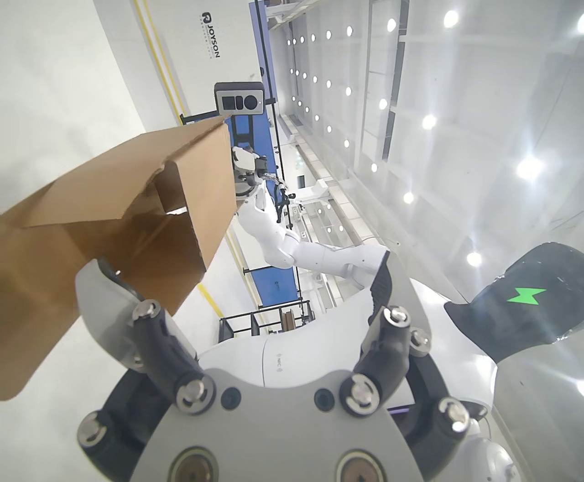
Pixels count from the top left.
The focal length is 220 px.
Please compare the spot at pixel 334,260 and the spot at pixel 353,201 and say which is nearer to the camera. spot at pixel 334,260
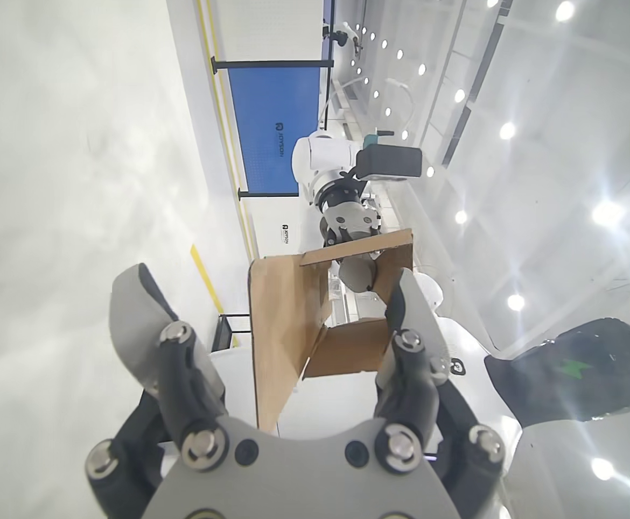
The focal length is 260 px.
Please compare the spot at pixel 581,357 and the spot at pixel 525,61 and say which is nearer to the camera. spot at pixel 581,357
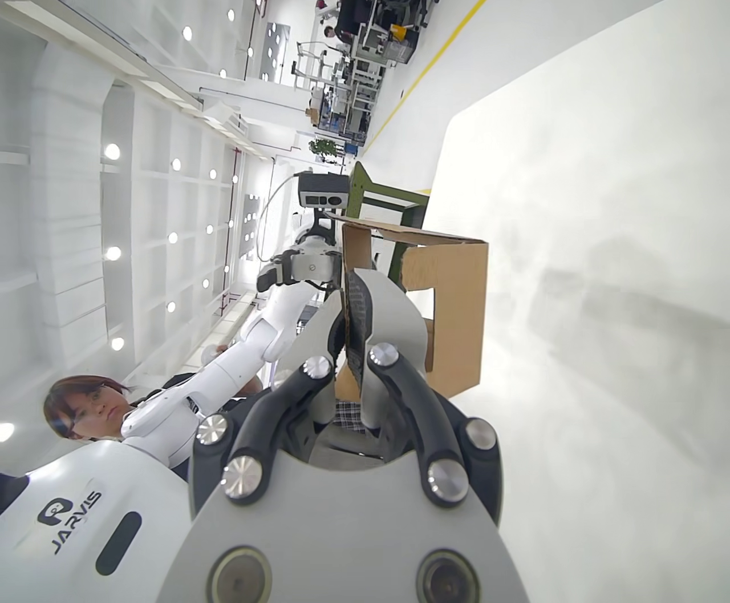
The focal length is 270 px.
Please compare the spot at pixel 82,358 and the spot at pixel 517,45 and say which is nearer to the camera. spot at pixel 517,45
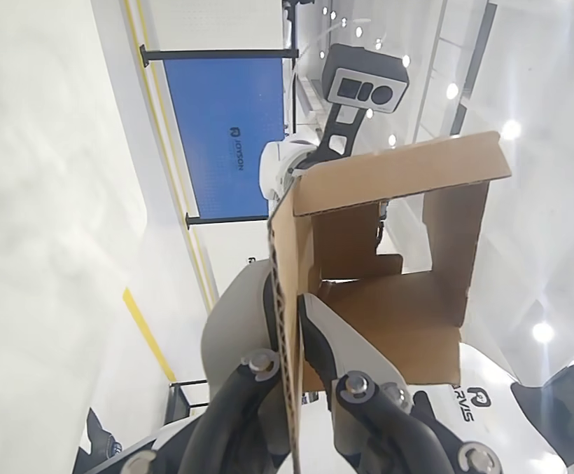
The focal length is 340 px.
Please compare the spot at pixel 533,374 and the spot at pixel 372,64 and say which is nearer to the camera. spot at pixel 372,64
